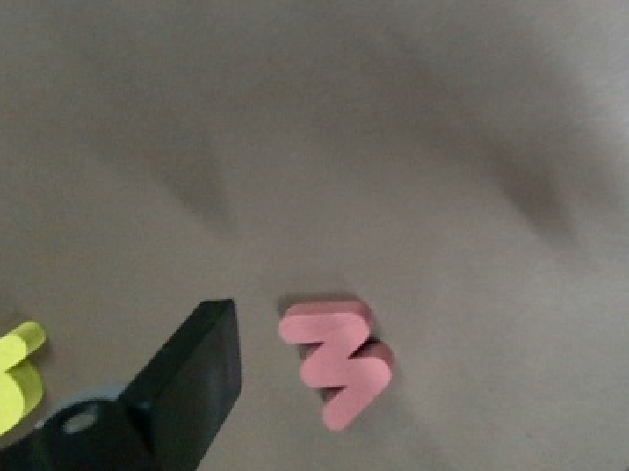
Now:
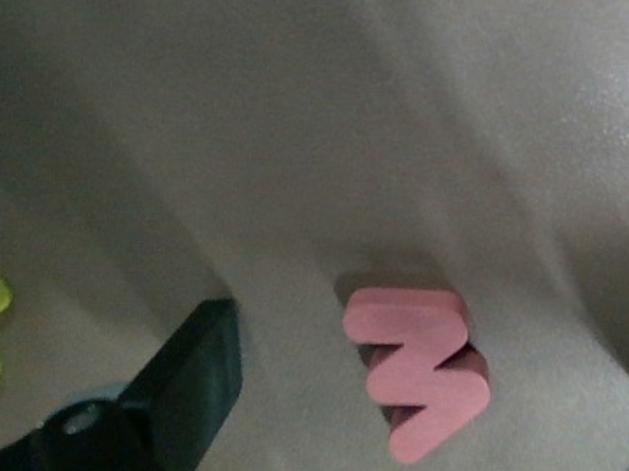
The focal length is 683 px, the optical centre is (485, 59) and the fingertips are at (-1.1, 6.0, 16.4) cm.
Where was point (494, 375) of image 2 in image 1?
[398, 359]
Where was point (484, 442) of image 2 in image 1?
[397, 411]
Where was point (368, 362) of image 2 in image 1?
[305, 359]
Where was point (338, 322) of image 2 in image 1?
[277, 330]
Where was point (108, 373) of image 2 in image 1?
[112, 377]
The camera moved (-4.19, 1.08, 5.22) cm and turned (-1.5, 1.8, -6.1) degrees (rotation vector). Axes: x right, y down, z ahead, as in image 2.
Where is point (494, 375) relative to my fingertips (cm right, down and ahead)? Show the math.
Match in image 1: (398, 359)
Lens distortion: small
Without the rotation = (398, 359) rotated by (1.5, -1.8, 6.1) degrees = (347, 327)
Shift in x = 347 - 494 = -147 px
Pixels from centre = 347 - 485 = -138 px
Depth = (focal length · move right - pixels from centre · move ahead) / shift = (683 · (-4.19) - (-138) · 5.22) / (-147) = (-2861.77 - (-720.36)) / (-147) = -2141.41 / (-147) = 14.6 cm
Right of the camera = (x - centre x) · depth / focal length = (494 - 485) · 14.6 / 683 = 0.2 cm
Down from the camera = (y - centre y) · depth / focal length = (375 - 59) · 14.6 / 683 = 6.8 cm
From the fingertips = (right, down, depth) - fingertips = (0.2, 6.8, 14.6) - (-1.1, 6.0, 16.4) = (1.3, 0.8, -1.8) cm
Is that point where the fingertips would close? yes
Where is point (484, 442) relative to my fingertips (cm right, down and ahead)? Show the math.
Match in image 1: (397, 411)
Lens distortion: small
Without the rotation = (397, 411) rotated by (1.5, -1.8, 6.1) degrees = (341, 378)
Shift in x = 341 - 484 = -143 px
Pixels from centre = 341 - 485 = -144 px
Depth = (focal length · move right - pixels from centre · move ahead) / shift = (683 · (-4.19) - (-144) · 5.22) / (-143) = (-2861.77 - (-751.68)) / (-143) = -2110.09 / (-143) = 14.8 cm
Right of the camera = (x - centre x) · depth / focal length = (484 - 485) · 14.8 / 683 = 0.0 cm
Down from the camera = (y - centre y) · depth / focal length = (442 - 59) · 14.8 / 683 = 8.3 cm
From the fingertips = (right, down, depth) - fingertips = (0.0, 8.3, 14.8) - (-1.1, 6.0, 16.4) = (1.1, 2.3, -1.6) cm
Is that point where the fingertips would close? no
